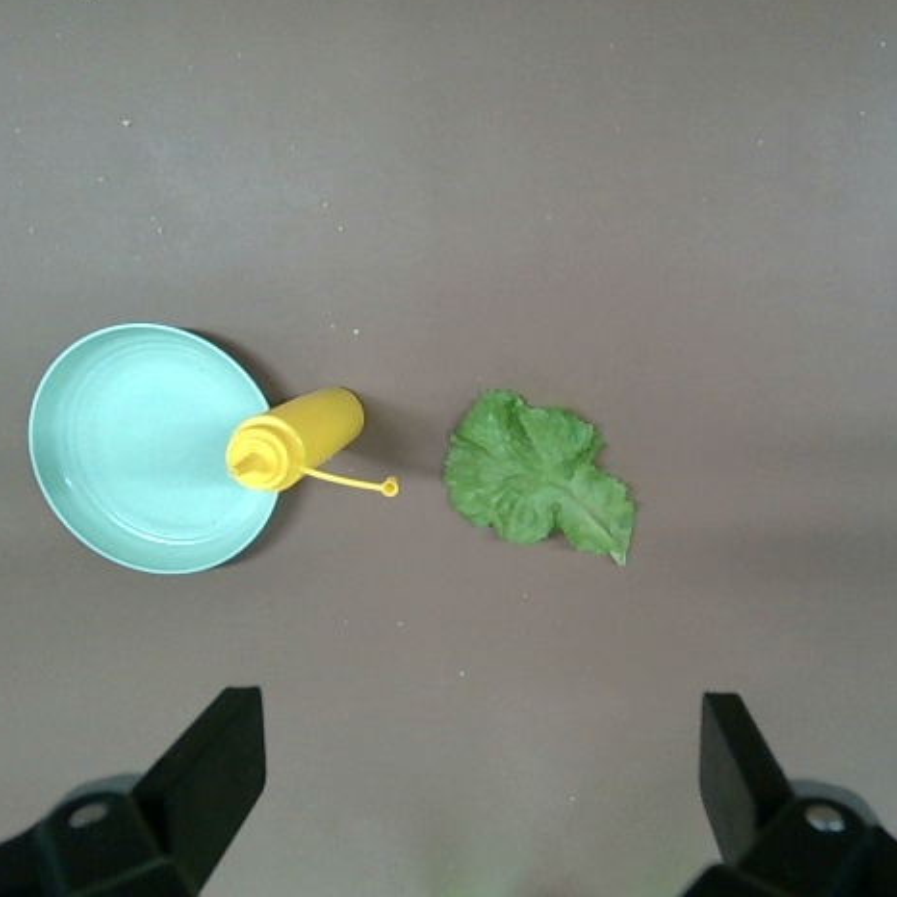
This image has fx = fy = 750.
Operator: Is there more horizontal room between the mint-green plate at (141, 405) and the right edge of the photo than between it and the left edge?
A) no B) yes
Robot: B) yes
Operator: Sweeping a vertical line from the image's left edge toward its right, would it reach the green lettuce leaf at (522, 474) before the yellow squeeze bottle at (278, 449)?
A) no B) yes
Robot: A) no
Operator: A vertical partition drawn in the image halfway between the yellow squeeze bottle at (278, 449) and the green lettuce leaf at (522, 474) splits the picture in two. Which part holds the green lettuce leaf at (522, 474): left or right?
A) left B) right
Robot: B) right
